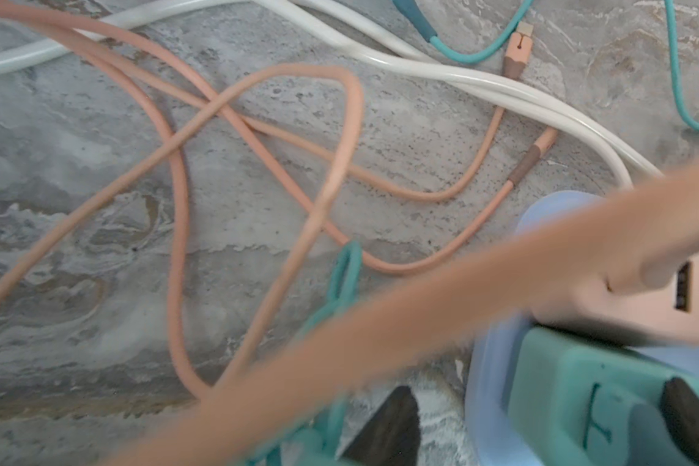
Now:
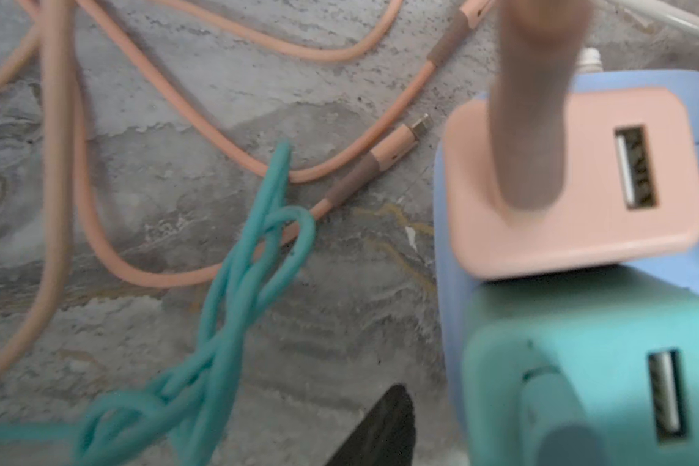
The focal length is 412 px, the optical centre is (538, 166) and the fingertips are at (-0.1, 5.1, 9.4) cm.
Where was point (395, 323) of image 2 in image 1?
[437, 448]
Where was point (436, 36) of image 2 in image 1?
[497, 191]
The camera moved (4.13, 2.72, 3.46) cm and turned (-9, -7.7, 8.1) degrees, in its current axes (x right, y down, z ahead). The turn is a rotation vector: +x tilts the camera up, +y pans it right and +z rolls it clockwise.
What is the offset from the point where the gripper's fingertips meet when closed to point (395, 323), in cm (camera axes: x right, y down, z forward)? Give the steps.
Same point in image 1: (437, 448)
Lens distortion: small
Without the rotation = (437, 448) rotated by (9, 7.7, -8.1) degrees = (532, 364)
Disparity in x = 532 − 395 = 137 px
Pixels from centre = 532 − 538 = -6 px
Depth = (focal length × move right − pixels from centre × move ahead) ÷ disparity = (412 × 4.13 − (-6) × 3.46) ÷ 137 = (1701.56 − (-20.76)) ÷ 137 = 1722.32 ÷ 137 = 12.6 cm
Right of the camera ≈ -4.4 cm
Down from the camera ≈ 4.5 cm
From the fingertips = (right, down, depth) − fingertips = (-4.4, 4.5, 12.6) − (-0.1, 5.1, 9.4) = (-4.3, -0.6, 3.2) cm
Between the fingers? no
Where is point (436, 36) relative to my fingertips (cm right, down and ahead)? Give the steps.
Same point in image 1: (497, 191)
Lens distortion: small
Without the rotation = (497, 191) rotated by (9, 7.7, -8.1) degrees = (552, 128)
Disparity in x = 552 − 436 = 116 px
Pixels from centre = 552 − 538 = 14 px
Depth = (focal length × move right − pixels from centre × move ahead) ÷ disparity = (412 × 4.13 − 14 × 3.46) ÷ 116 = (1701.56 − 48.44) ÷ 116 = 1653.12 ÷ 116 = 14.3 cm
Right of the camera ≈ -3.5 cm
Down from the camera ≈ -4.2 cm
From the fingertips = (right, down, depth) − fingertips = (-3.5, -4.2, 14.3) − (-0.1, 5.1, 9.4) = (-3.4, -9.3, 4.9) cm
Between the fingers? no
